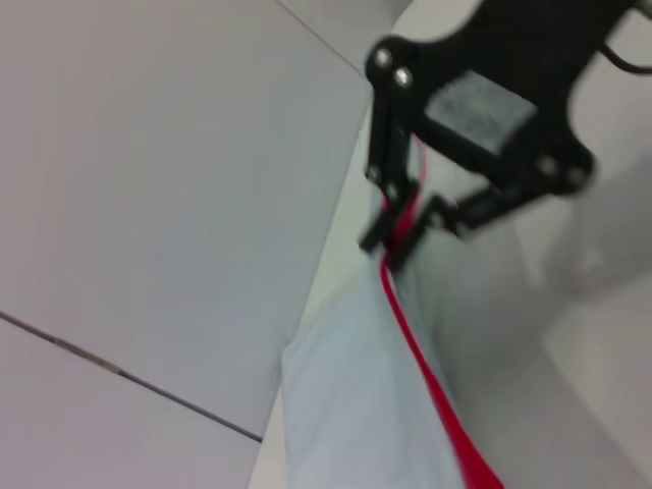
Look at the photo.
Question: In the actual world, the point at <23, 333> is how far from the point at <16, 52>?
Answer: Approximately 195 mm

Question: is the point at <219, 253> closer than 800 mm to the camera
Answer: Yes

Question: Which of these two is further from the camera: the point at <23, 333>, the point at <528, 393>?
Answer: The point at <23, 333>

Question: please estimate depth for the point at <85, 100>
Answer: Approximately 455 mm

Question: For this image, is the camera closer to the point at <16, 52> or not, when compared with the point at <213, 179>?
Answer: Yes

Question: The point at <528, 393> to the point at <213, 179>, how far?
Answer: Approximately 313 mm

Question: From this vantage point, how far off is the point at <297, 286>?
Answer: Approximately 535 mm

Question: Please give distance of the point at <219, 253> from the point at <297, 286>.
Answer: Approximately 80 mm

